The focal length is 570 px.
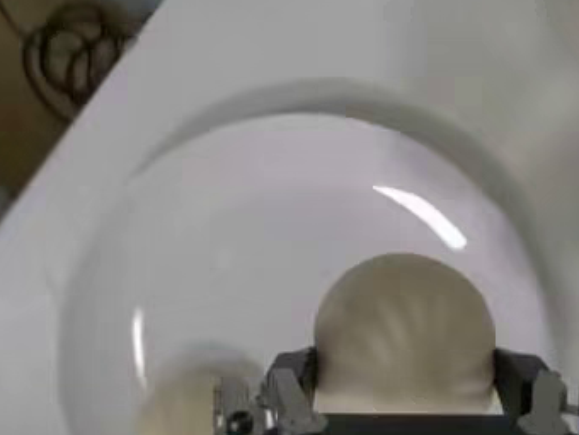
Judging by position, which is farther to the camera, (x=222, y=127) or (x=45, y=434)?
(x=45, y=434)

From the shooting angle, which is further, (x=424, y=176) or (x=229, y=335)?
(x=229, y=335)

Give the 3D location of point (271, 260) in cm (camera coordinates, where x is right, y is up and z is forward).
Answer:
(-1.0, -2.8, 37.8)

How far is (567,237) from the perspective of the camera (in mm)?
359

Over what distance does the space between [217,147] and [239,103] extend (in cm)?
4.0

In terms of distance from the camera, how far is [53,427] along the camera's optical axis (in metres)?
0.409

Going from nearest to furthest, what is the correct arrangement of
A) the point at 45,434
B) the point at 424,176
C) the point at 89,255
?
the point at 424,176, the point at 89,255, the point at 45,434

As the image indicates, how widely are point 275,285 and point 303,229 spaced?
0.140 feet

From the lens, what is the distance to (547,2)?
1.143 ft

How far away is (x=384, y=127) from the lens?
0.343 m

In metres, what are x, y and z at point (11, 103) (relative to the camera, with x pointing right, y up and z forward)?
(-0.523, 0.216, 1.175)

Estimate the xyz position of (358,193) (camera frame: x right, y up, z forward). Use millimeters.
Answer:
(45, 15, 360)

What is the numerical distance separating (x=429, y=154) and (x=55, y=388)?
0.295 m

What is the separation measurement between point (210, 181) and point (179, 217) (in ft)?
0.102

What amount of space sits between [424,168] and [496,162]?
56 mm

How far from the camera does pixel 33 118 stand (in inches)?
46.35

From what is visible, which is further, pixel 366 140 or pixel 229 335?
pixel 229 335

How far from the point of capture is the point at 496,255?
34.5 centimetres

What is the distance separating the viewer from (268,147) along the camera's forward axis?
14.01 inches

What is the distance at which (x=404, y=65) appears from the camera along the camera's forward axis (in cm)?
36.3

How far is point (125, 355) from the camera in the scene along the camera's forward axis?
0.393 m

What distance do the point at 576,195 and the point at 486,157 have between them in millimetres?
67

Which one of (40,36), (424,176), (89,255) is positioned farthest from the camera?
(40,36)
